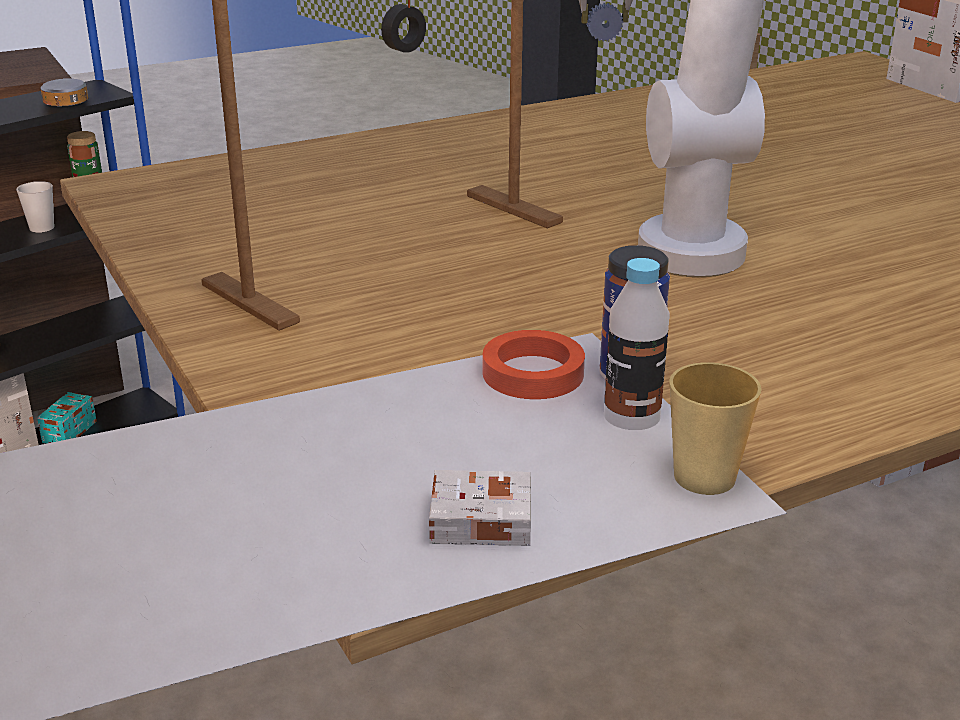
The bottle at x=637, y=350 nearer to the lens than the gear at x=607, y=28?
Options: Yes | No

Yes

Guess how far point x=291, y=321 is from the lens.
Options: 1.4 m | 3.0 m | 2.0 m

1.4 m

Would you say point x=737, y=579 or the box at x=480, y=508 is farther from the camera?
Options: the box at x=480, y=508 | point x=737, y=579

point x=737, y=579

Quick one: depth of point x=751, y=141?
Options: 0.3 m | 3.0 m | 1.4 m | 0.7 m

1.4 m

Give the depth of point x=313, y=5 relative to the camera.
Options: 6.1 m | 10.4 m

6.1 m

